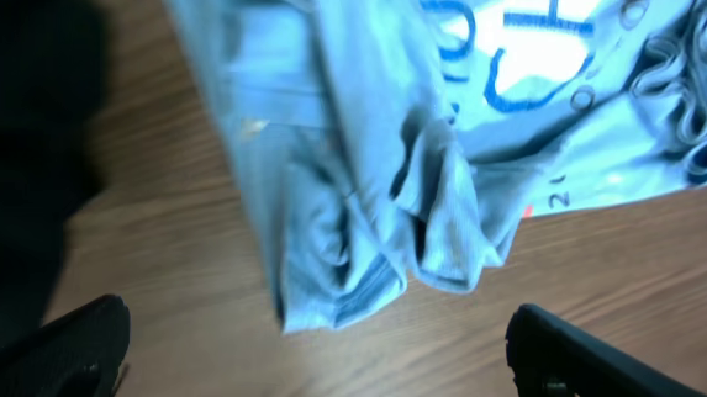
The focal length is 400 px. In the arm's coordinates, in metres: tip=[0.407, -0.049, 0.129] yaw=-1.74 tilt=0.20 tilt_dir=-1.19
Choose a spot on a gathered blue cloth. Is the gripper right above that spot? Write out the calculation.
Gathered blue cloth: pixel (444, 101)
Going straight down, the gripper lands at: (279, 163)
Error right in the image ≈ 0.081 m
Error up in the image ≈ 0.032 m
Image right, in the arm's axes = (cos(yaw), sin(yaw)) = (cos(-1.74), sin(-1.74)) = (-0.168, -0.986)
Image up, in the arm's axes = (-sin(yaw), cos(yaw)) = (0.986, -0.168)
Move = error right · image right + error up · image up = 0.081 · (-0.168, -0.986) + 0.032 · (0.986, -0.168) = (0.018, -0.085) m
Goal = tip + move = (0.407, -0.049) + (0.018, -0.085) = (0.425, -0.134) m
Length of the move = √(0.018² + (-0.085)²) = 0.087 m
Lined up (within 0.02 m)? 0.087 ≥ 0.02, so no
